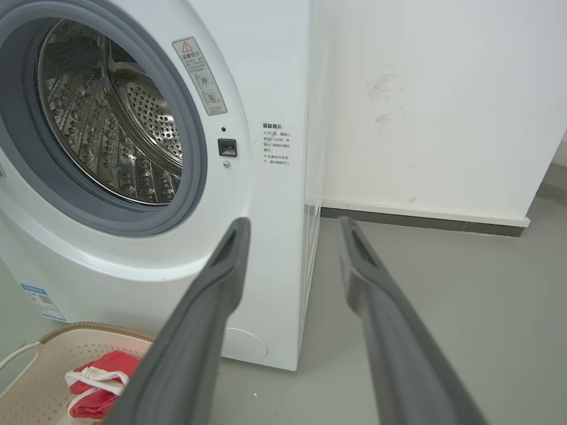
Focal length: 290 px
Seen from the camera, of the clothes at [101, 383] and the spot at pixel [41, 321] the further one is the spot at pixel [41, 321].
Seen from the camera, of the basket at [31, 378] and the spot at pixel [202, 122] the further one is the basket at [31, 378].
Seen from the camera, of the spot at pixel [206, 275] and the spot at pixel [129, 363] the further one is the spot at pixel [129, 363].
